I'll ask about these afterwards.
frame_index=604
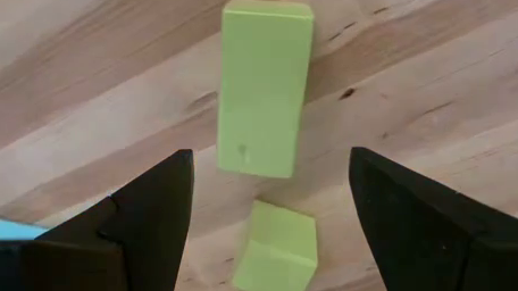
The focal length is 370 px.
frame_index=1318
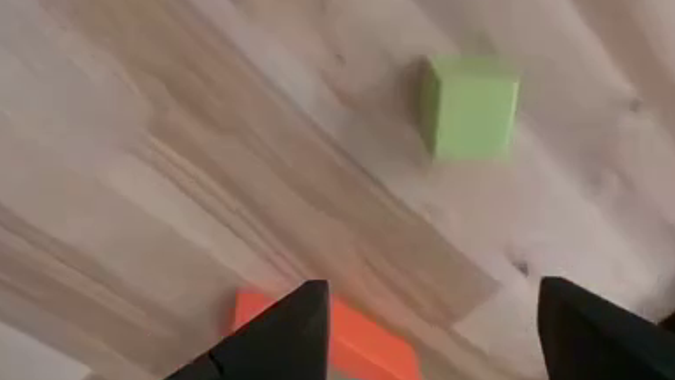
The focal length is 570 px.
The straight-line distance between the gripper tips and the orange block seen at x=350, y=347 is 0.150 metres.
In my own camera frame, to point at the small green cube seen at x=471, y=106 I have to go up.
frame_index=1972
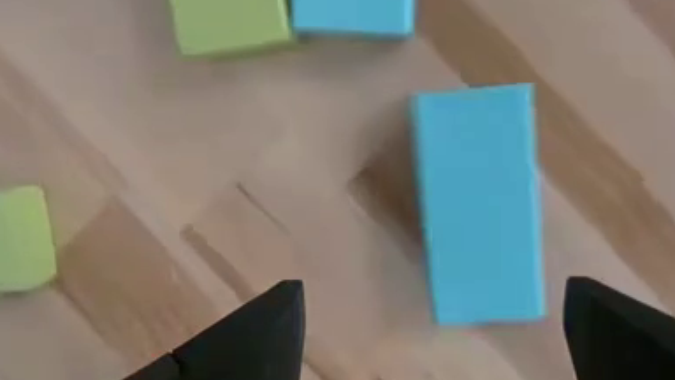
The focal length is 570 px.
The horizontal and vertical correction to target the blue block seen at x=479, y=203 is 0.013 metres right and 0.005 metres up.
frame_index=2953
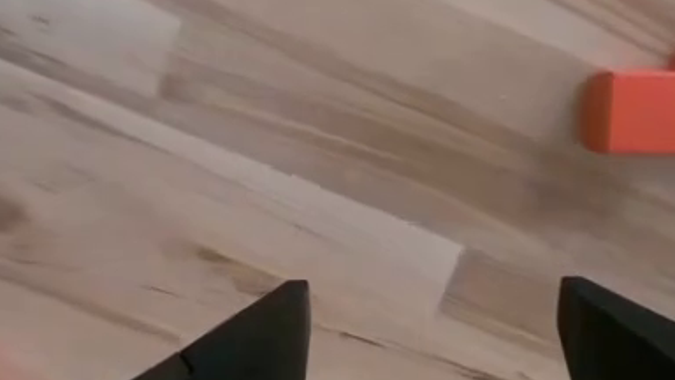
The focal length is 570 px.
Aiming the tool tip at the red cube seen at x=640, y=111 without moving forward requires 0.079 metres right and 0.015 metres up.
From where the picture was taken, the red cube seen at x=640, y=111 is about 0.202 metres away.
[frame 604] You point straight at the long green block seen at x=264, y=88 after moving 0.003 metres left and 0.016 metres up.
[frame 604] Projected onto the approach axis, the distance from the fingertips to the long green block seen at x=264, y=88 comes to 0.022 metres.
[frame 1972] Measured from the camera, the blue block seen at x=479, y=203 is 0.145 metres away.
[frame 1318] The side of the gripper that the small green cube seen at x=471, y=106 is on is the right.
